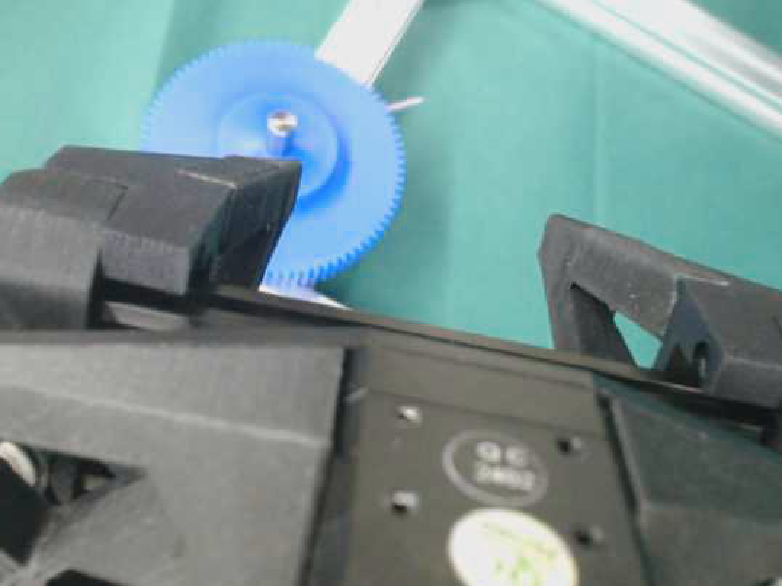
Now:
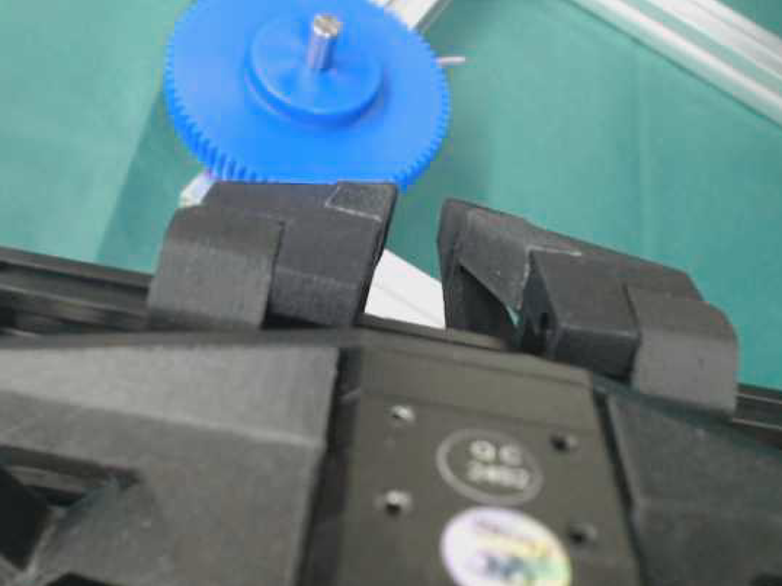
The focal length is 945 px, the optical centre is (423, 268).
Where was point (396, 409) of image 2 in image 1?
moved
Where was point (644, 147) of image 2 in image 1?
[602, 156]
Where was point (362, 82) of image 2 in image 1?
[325, 158]
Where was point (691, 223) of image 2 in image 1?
[645, 231]
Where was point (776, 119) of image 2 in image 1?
[732, 109]
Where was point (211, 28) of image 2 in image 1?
[180, 116]
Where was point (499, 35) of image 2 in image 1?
[460, 49]
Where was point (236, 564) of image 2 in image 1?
moved
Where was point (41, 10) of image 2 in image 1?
[20, 76]
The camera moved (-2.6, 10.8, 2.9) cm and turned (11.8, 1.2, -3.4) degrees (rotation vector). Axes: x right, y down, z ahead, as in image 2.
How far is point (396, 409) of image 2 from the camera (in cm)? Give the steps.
Same point in image 1: it moved, so can't triangulate
Depth ~ 9.6 cm
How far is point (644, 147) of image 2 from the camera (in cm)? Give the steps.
Same point in image 1: (602, 156)
Lens distortion: small
With the camera's turn undone = (602, 156) rotated by (-11.8, -1.2, 3.4) degrees = (582, 361)
Disparity in y = 361 - 147 = 214 px
Pixels from centre = 361 - 268 = 93 px
Depth = (focal length * move down - pixels from centre * move ahead) / disparity = (945 * 10.8 - 93 * 2.9) / 214 = (10206 - 269.7) / 214 = 9936.3 / 214 = 46.4 cm
